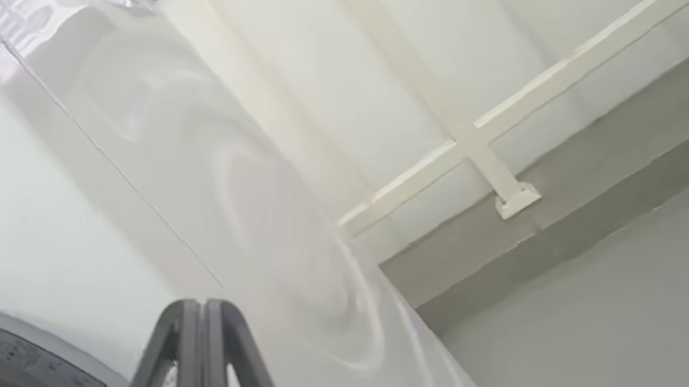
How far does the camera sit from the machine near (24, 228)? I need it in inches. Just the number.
13.7
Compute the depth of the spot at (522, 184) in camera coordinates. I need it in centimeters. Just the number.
130.0
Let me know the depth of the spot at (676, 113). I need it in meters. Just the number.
1.205
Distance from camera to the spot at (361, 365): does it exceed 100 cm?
Nope
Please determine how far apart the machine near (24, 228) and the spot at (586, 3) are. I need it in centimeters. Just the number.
112.6
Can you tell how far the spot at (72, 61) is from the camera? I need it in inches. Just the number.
17.0
